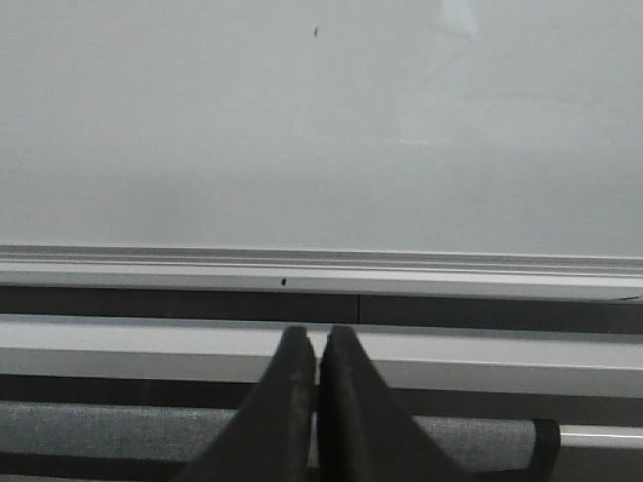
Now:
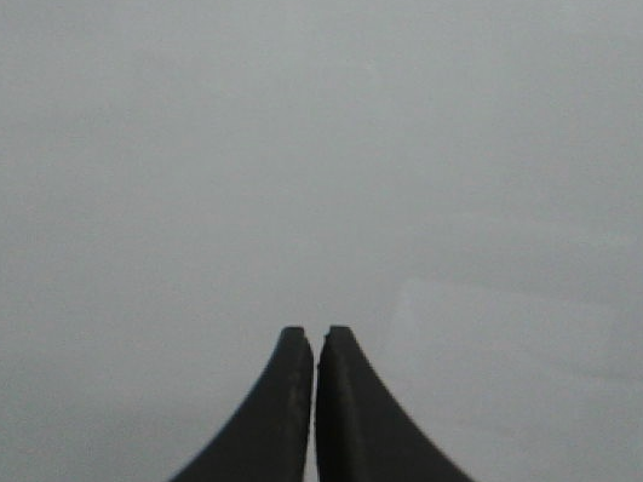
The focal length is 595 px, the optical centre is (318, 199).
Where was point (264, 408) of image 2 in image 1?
on the gripper
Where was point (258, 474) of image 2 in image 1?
on the gripper
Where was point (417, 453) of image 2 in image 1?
on the gripper
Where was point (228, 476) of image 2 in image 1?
on the gripper
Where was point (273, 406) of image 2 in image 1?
on the gripper
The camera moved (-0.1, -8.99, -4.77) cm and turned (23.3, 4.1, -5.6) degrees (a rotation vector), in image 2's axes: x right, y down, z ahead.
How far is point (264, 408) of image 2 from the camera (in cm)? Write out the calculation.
Match in image 1: it moves with the camera, so can't triangulate
Depth by eye ~ 8.3 cm
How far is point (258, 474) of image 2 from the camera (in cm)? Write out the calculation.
Match in image 1: it moves with the camera, so can't triangulate
Depth by eye ~ 6.8 cm
